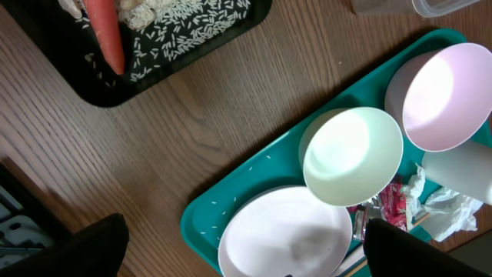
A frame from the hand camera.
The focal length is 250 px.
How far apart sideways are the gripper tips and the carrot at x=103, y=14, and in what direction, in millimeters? 117 left
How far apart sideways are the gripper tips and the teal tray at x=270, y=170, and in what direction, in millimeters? 30 right
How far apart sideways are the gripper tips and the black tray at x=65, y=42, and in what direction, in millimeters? 162 left
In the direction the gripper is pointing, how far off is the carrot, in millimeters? 156
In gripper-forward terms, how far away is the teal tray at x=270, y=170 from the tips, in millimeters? 190
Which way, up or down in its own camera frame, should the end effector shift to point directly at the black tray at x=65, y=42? up
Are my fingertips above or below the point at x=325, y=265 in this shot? above
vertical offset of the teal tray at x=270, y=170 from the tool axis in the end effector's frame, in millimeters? 99 down
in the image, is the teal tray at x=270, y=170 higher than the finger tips yes
